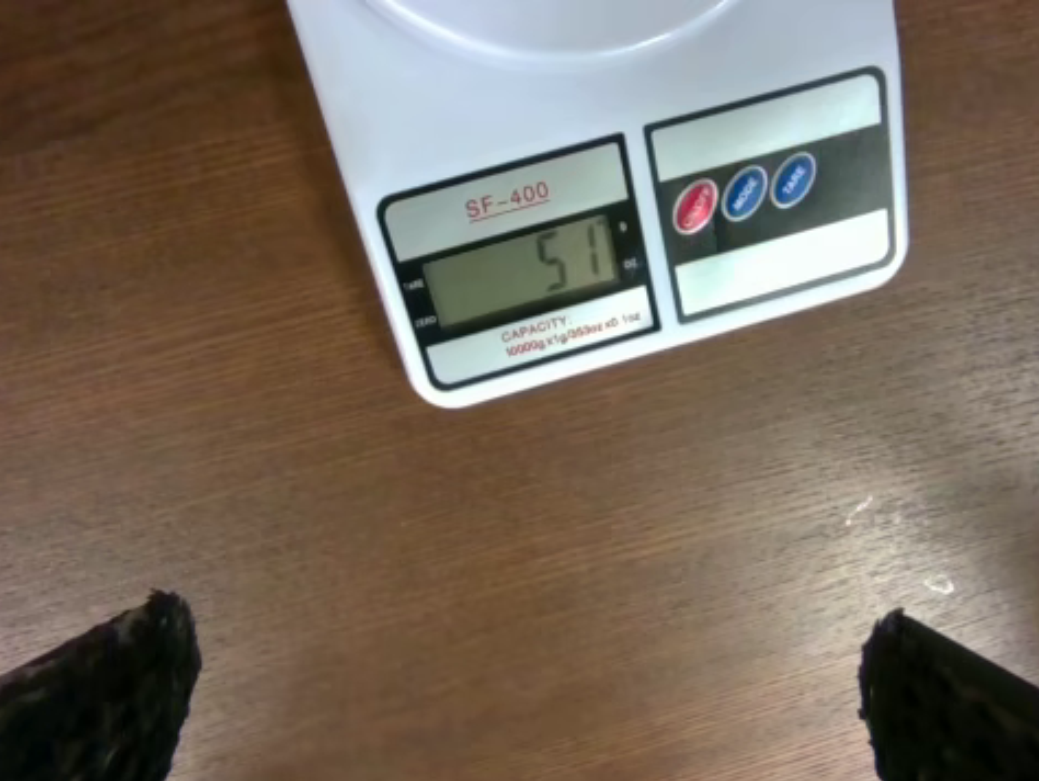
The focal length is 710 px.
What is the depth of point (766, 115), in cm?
19.1
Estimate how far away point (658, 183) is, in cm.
19.3
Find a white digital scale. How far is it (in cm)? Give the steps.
Pixel: (621, 161)
Edge pixels: (351, 204), (906, 204)
Apparent span = 906 − 351 = 555 px
True span ≈ 15.6 cm
Distance = focal length × true span / apparent span = 710 × 15.6 / 555 = 20.0 cm
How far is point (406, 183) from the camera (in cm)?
18.4
